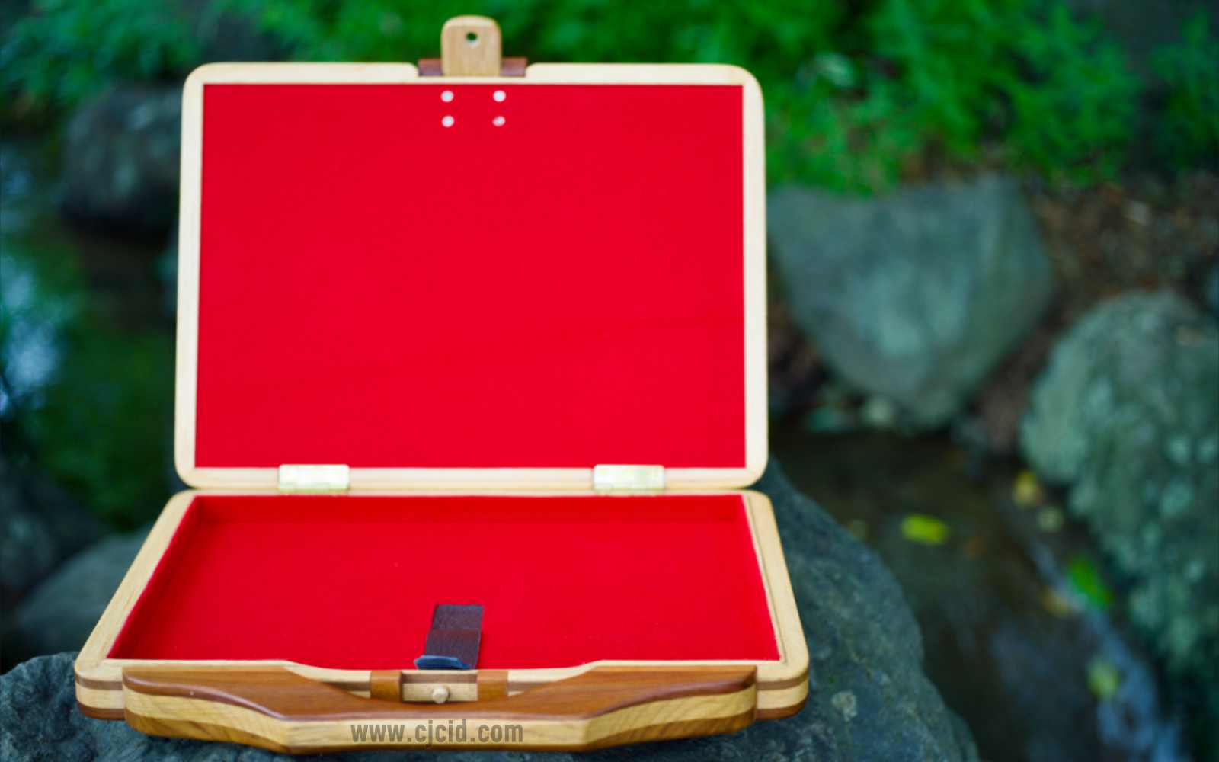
1. whats closer to the camera pixel column 372, row 540 or the light wood frame located at column 460, row 686
The light wood frame located at column 460, row 686 sits closer.
2. What's the distance from my viewpoint to the open case lid located at column 472, row 273? Report lengths in centimetres.
114.0 cm.
3. Distance, the open case lid located at column 472, row 273 to pixel column 543, row 414? Report lengths in centimetres.
Around 10.9 cm.
